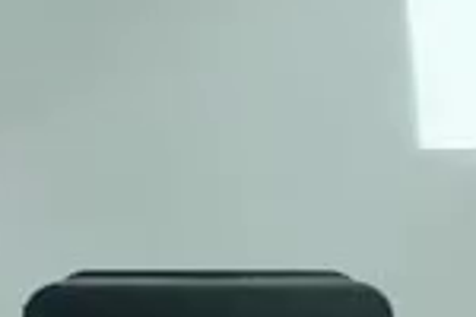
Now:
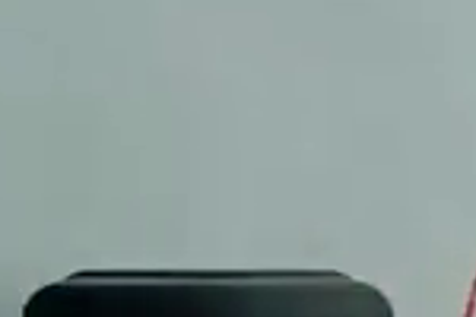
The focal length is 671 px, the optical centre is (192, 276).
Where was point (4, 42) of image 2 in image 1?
out of view
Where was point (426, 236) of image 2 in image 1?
out of view
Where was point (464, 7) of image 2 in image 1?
out of view
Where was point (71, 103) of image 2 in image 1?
out of view
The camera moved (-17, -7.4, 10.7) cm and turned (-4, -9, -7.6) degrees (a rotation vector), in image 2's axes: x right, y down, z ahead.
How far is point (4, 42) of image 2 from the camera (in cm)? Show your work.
Match in image 1: out of view, so can't triangulate
Depth by eye: about 15.5 cm
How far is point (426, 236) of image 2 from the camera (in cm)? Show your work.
Match in image 1: out of view, so can't triangulate
Depth by eye: about 12.9 cm
